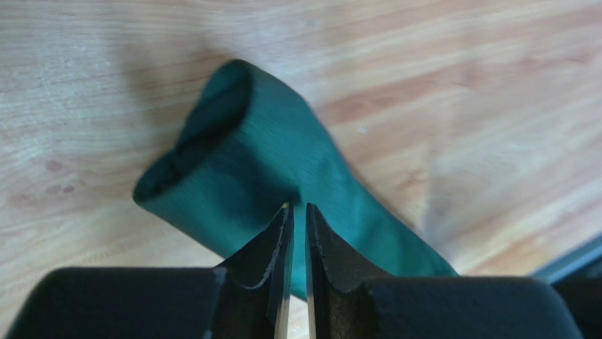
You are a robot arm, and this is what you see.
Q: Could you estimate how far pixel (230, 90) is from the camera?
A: Its depth is about 0.141 metres.
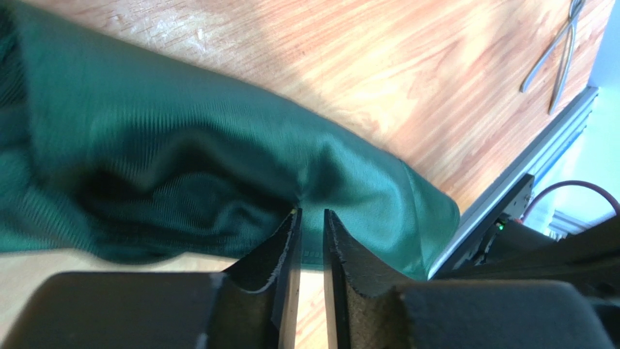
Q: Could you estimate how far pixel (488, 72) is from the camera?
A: Its depth is about 0.242 metres.
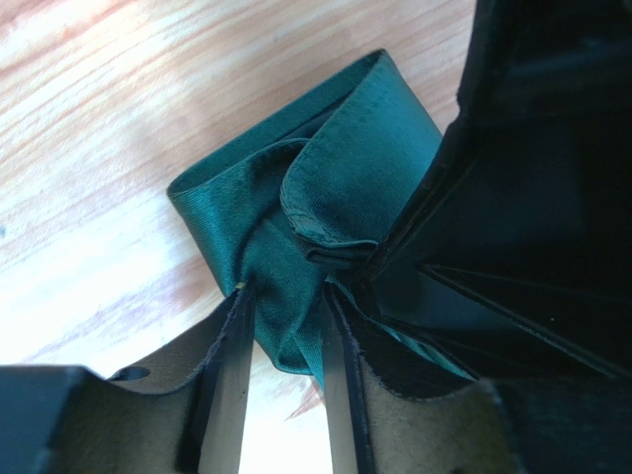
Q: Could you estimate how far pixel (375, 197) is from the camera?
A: Its depth is about 0.130 metres.
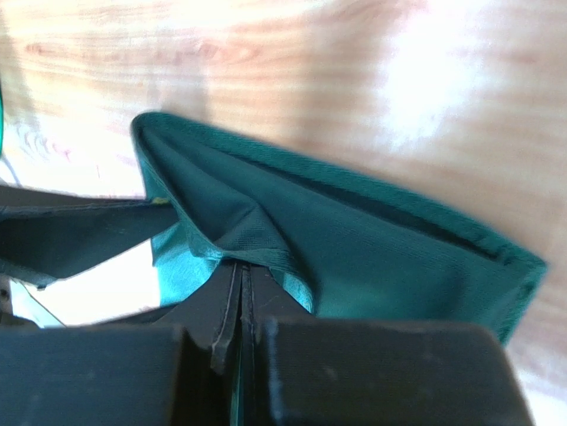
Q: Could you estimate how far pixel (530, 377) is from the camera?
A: Its depth is about 0.111 metres.
